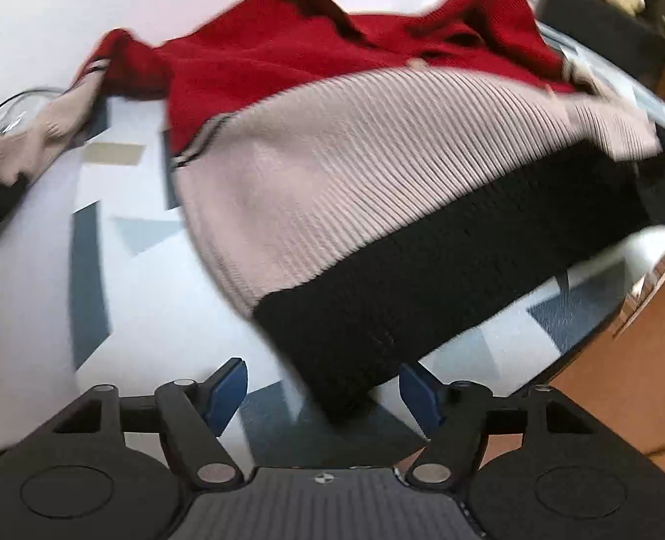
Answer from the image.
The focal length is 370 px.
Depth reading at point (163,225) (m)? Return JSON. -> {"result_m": 0.258}
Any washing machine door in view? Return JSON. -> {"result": false}
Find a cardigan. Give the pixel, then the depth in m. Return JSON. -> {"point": [345, 377], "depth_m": 0.180}
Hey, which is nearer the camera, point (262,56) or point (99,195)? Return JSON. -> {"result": "point (99,195)"}
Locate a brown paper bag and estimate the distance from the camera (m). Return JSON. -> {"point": null, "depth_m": null}
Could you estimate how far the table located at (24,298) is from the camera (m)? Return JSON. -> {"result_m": 0.208}
